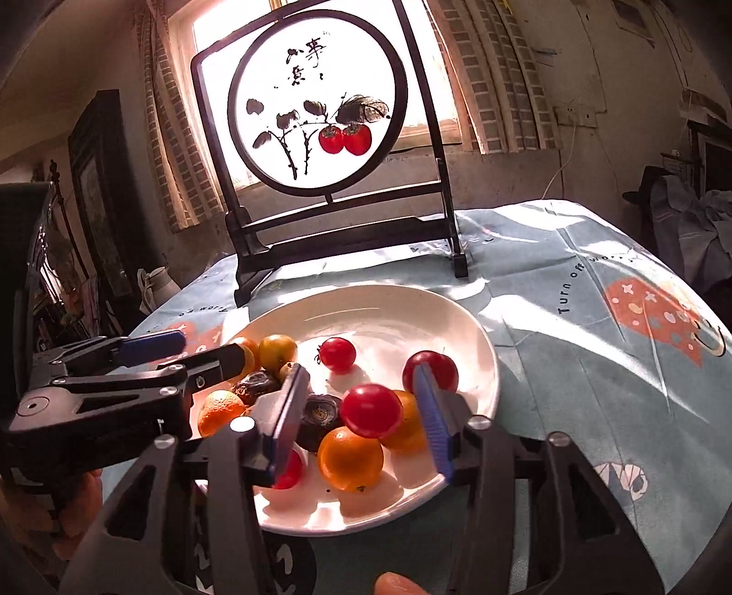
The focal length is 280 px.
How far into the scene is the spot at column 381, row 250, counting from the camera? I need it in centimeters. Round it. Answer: Approximately 48 cm
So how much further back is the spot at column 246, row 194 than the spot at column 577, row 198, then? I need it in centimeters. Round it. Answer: Approximately 29 cm
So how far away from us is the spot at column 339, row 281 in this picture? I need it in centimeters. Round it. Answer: Approximately 40 cm
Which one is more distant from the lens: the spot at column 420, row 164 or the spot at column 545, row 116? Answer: The spot at column 420, row 164
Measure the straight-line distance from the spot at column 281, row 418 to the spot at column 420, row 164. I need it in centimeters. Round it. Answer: Approximately 100 cm
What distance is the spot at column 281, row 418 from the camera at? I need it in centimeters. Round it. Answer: Approximately 8 cm
